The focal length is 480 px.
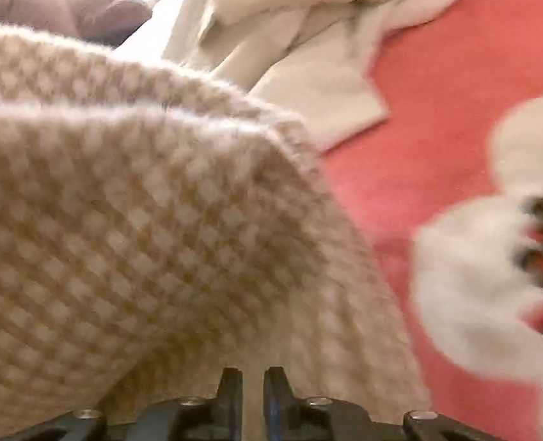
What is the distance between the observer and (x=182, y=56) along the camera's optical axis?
527 mm

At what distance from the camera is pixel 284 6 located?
1.315 ft

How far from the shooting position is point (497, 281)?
7.92 inches

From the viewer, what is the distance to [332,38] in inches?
15.00

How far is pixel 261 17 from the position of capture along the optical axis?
41.4cm

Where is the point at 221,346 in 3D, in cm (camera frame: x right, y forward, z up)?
(-1.5, 13.7, -3.7)

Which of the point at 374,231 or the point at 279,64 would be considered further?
the point at 279,64

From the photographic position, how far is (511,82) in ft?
0.886

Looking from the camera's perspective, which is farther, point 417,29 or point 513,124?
point 417,29

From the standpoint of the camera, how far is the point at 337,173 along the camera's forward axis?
0.315m

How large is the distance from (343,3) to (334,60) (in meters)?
0.070

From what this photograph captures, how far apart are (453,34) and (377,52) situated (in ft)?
0.222

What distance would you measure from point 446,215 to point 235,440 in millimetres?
193

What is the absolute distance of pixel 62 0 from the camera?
132.0 centimetres

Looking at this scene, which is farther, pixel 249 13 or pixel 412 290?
pixel 249 13

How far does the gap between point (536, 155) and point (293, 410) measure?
0.685 ft

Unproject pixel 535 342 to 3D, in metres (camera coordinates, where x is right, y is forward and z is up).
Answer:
(0.112, 0.173, -0.049)

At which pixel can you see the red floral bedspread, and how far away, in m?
(464, 97), 0.288 m
